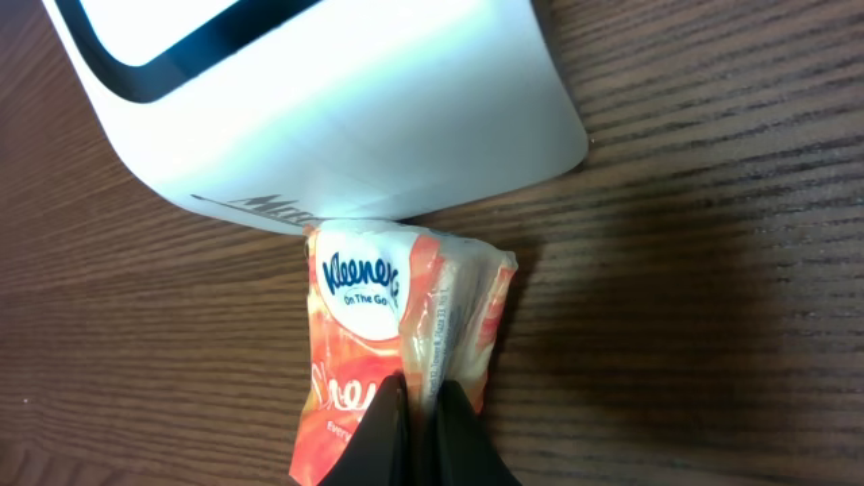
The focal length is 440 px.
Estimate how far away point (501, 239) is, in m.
0.114
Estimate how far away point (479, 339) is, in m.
0.099
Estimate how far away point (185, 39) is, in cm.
7.0
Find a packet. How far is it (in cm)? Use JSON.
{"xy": [409, 284], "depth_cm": 9.0}
